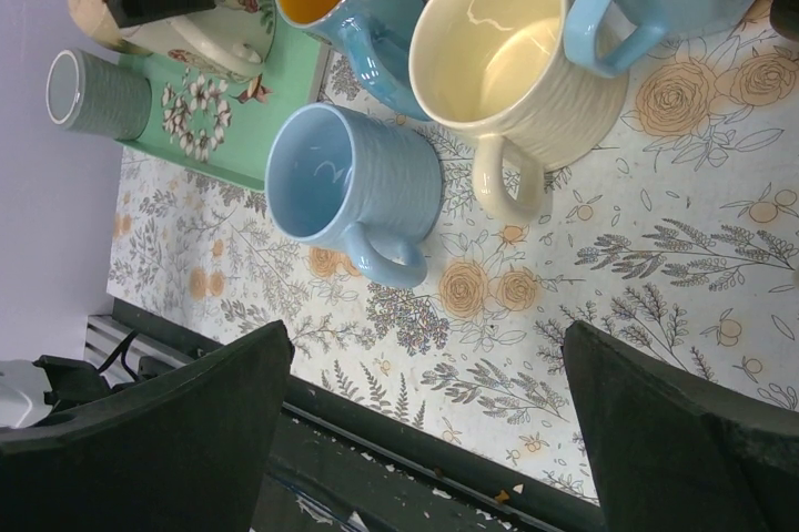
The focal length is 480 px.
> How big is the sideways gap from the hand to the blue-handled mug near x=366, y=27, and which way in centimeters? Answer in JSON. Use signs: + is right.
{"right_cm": -3.4}
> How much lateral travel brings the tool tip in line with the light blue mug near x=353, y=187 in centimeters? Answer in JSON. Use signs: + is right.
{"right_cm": -4.4}
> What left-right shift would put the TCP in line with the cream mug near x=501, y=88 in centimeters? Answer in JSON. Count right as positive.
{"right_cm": 4.9}
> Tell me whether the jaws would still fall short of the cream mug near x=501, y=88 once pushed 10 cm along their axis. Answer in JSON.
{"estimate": true}
